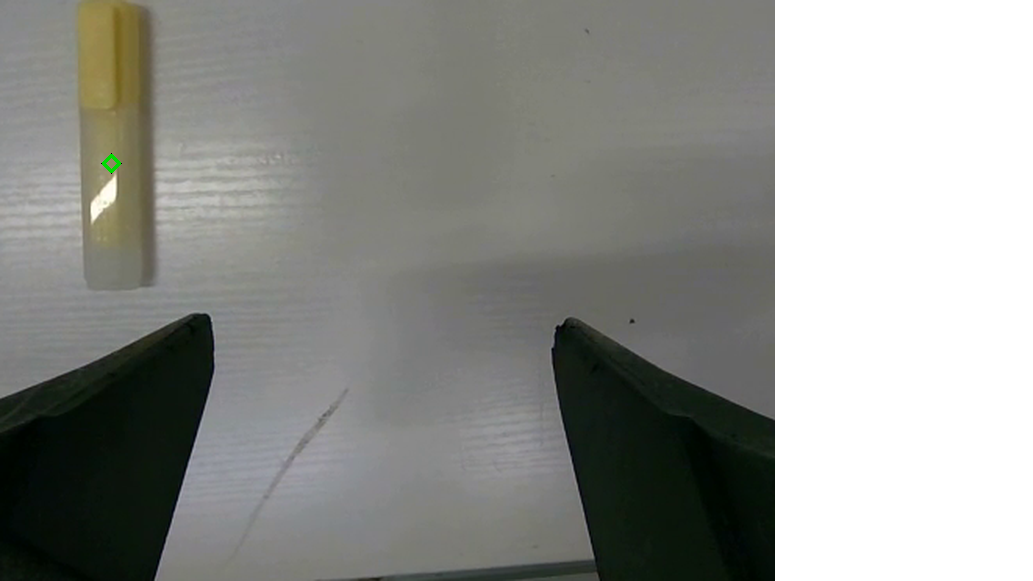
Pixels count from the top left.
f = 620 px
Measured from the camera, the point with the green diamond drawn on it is 0.25 m away.
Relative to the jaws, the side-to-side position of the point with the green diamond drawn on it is 0.11 m to the left.
